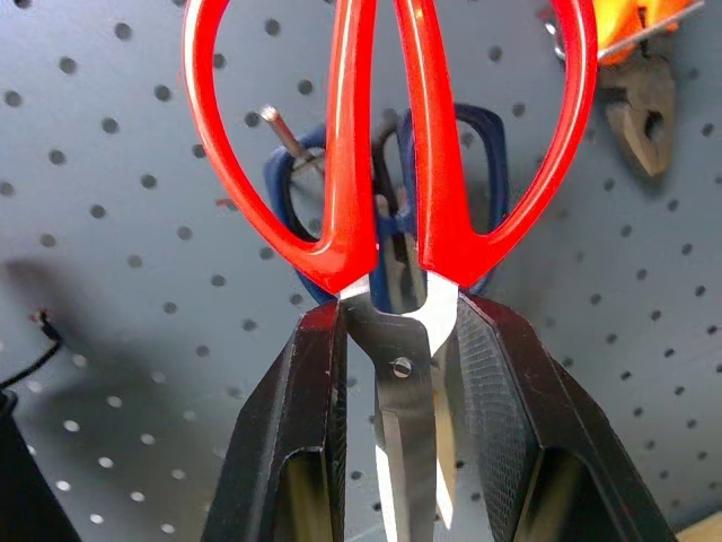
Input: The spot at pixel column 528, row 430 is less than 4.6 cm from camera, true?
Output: no
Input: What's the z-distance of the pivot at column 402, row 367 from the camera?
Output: I'd estimate 10.3 cm.
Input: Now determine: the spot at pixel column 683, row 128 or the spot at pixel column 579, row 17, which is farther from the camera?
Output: The spot at pixel column 683, row 128, by depth.
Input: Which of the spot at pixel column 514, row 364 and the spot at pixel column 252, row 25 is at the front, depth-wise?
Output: The spot at pixel column 514, row 364 sits closer.
